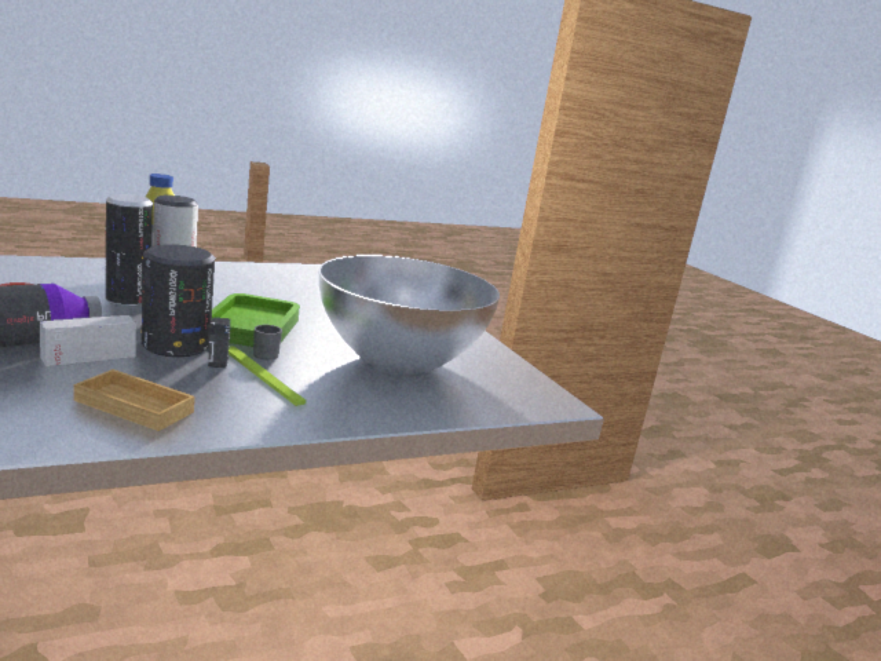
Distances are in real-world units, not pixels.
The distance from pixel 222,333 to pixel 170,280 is 7.7 cm.
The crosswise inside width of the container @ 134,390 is 4.2 cm.
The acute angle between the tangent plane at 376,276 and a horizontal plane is 74 deg.
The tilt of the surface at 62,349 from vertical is 0 deg.
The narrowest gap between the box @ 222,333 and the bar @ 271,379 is 0.9 cm.
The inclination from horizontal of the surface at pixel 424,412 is 0 deg.
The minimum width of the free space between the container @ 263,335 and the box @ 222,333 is 3.2 cm.
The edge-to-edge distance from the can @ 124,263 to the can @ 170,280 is 9.8 cm.
